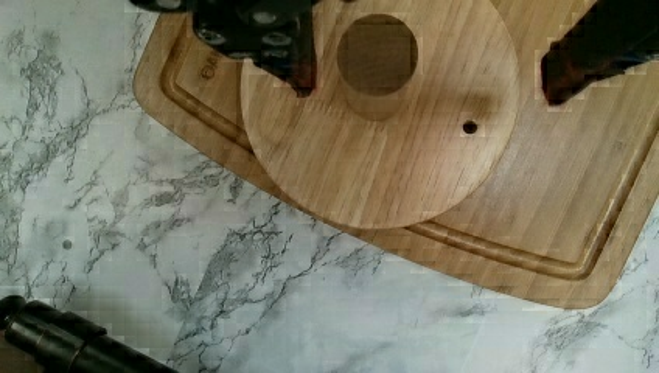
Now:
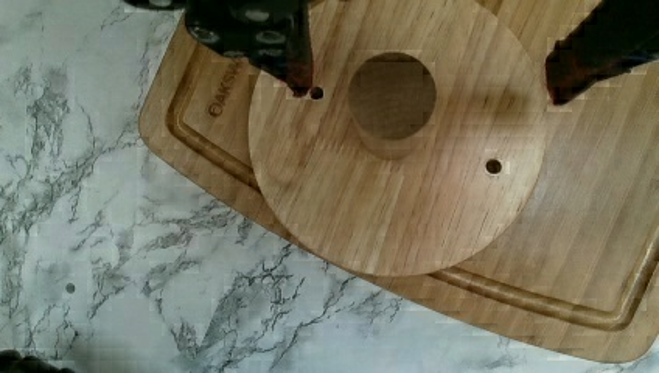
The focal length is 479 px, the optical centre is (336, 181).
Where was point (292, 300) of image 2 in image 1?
[281, 255]
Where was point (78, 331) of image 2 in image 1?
[75, 285]
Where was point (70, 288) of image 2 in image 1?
[67, 244]
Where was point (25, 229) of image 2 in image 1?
[22, 188]
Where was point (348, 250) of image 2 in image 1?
[335, 205]
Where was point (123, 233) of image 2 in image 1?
[118, 192]
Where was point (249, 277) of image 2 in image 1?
[240, 233]
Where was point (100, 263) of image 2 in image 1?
[96, 220]
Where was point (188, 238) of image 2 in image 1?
[182, 197]
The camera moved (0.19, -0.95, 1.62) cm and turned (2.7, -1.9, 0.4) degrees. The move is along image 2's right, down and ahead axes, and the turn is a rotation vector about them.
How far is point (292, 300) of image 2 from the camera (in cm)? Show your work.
In image 1: (281, 255)
Lens distortion: small
Without the rotation = (281, 255) rotated by (-2.7, 1.9, -0.4) degrees = (297, 278)
Disparity in y = 278 - 300 = -22 px
Pixels from centre = 278 - 181 = 97 px
Depth = (focal length × move down - pixels from centre × move ahead) / disparity = (479 × (-0.95) - 97 × 1.62) / (-22) = (-455.05 - 157.14) / (-22) = -612.19 / (-22) = 27.8 cm
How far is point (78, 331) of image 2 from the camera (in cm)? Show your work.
In image 1: (75, 285)
Lens distortion: small
Without the rotation = (75, 285) rotated by (-2.7, 1.9, -0.4) degrees = (93, 309)
Disparity in y = 309 - 331 = -22 px
Pixels from centre = 309 - 181 = 128 px
Depth = (focal length × move down - pixels from centre × move ahead) / disparity = (479 × (-0.95) - 128 × 1.62) / (-22) = (-455.05 - 207.36) / (-22) = -662.41 / (-22) = 30.1 cm
